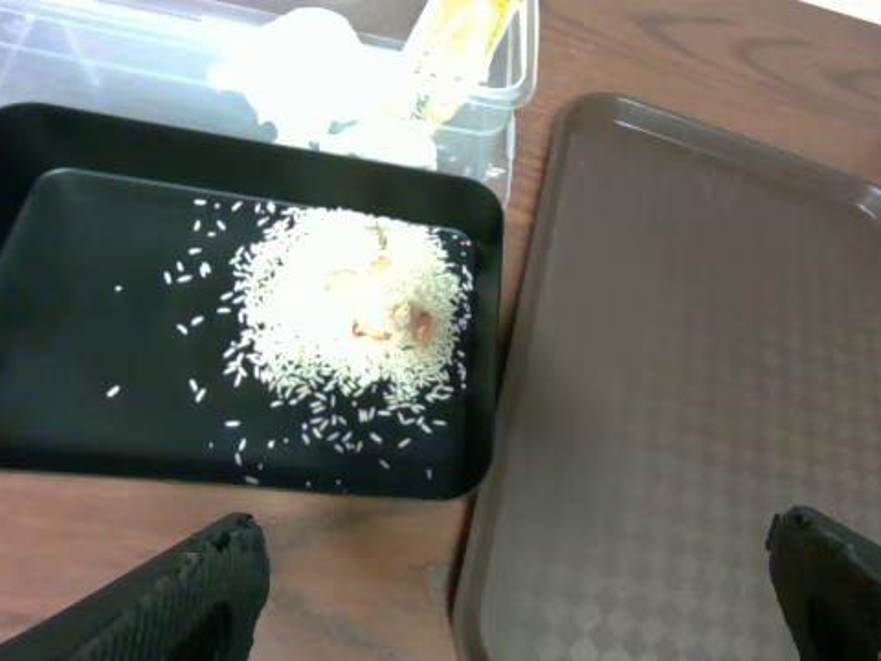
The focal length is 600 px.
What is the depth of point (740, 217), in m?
0.443
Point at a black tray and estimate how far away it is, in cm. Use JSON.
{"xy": [59, 219], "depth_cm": 32.1}
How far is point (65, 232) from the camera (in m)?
0.319
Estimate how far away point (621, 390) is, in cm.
35.9
